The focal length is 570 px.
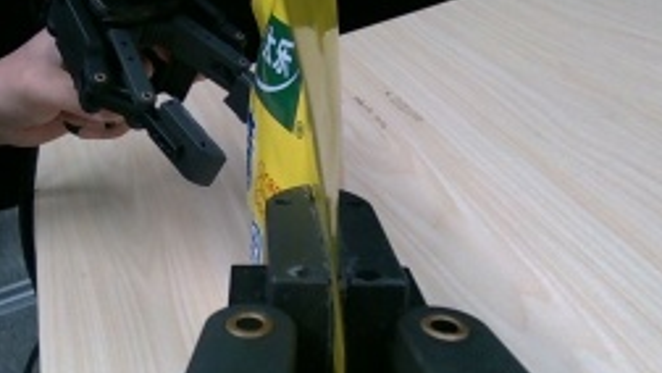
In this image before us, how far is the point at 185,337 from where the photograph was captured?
301 millimetres

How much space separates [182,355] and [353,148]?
0.637 feet

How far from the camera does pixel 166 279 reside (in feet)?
1.095

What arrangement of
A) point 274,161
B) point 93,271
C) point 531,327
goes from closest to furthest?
point 274,161 < point 531,327 < point 93,271

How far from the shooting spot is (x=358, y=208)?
4.12 inches

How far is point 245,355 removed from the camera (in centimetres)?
6.4

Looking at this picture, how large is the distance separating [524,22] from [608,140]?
0.590 ft

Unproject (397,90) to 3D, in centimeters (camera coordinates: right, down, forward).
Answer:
(5.2, -7.7, 47.0)

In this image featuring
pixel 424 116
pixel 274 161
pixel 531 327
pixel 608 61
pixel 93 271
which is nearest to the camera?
pixel 274 161

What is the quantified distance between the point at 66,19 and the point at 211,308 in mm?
170

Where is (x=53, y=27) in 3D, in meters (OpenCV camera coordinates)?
(-0.140, -0.080, 0.272)

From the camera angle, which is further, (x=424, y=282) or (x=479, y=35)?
(x=479, y=35)

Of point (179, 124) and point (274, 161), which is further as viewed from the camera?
point (179, 124)

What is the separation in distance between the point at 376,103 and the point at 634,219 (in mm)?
195

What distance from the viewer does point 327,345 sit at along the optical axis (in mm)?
78

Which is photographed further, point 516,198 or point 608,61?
point 608,61

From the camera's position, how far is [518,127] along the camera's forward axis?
415 mm

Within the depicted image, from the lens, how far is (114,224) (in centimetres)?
37.7

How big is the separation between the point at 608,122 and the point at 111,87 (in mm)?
325

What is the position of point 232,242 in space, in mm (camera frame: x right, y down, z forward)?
(-62, 35, 353)

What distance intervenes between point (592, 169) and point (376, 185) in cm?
13.1

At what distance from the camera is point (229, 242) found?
35.3 cm

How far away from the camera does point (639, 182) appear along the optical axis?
1.190ft
